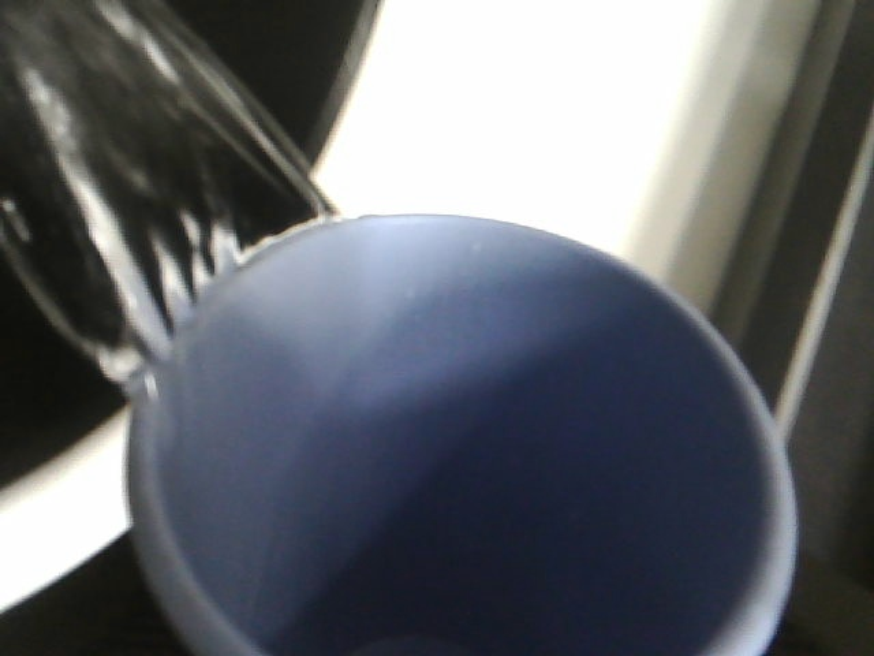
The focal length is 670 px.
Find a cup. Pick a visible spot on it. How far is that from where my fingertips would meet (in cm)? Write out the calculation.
Where the fingertips would meet: pixel (446, 495), depth ≈ 11.7 cm
Cup: pixel (426, 436), depth ≈ 11.7 cm
Ahead = object depth - fingertip depth = 11.7 - 11.7 = 0.0 cm
Right of the fingertips ≈ -0.3 cm
Down from the fingertips ≈ -1.0 cm
Straight-line distance = √(ahead² + right² + down²) = √(0.0² + (-0.3)² + (-1.0)²) = 1.0 cm
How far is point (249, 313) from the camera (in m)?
0.095
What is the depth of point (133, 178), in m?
0.128
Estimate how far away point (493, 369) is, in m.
0.112
